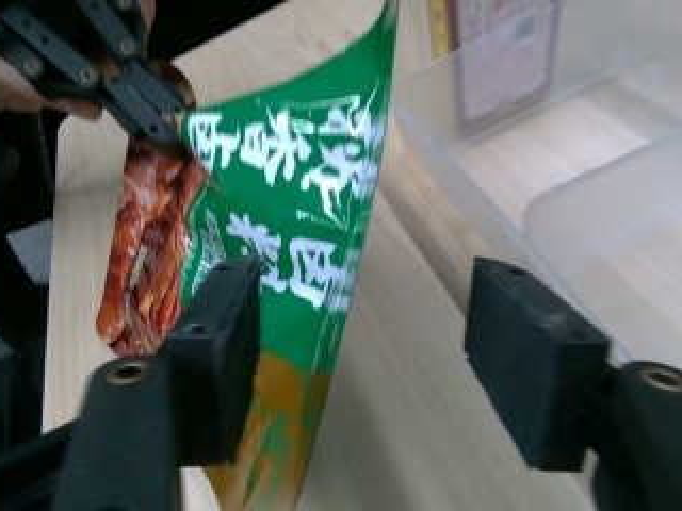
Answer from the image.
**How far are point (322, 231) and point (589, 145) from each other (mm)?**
I'd say 191 mm.

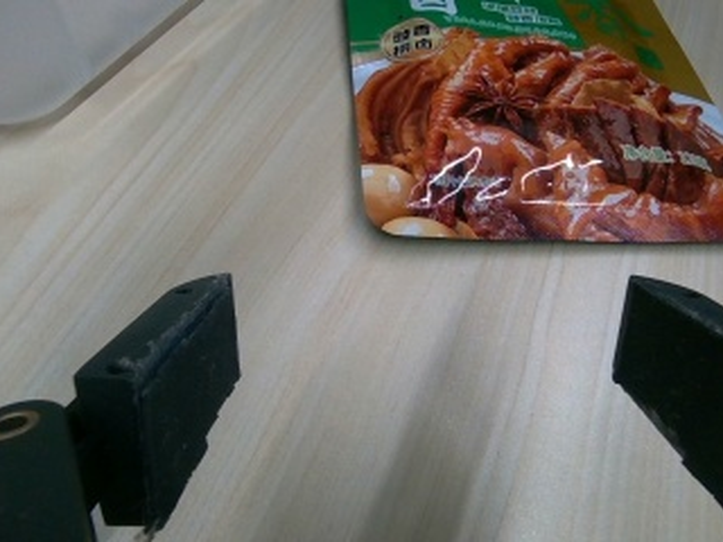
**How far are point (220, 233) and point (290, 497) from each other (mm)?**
I'd say 81 mm.

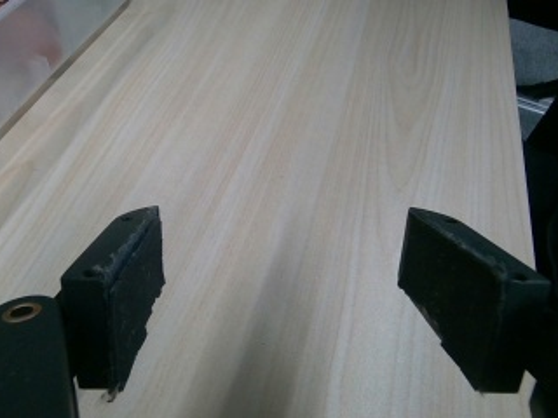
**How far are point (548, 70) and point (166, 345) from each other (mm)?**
I'd say 1661 mm.

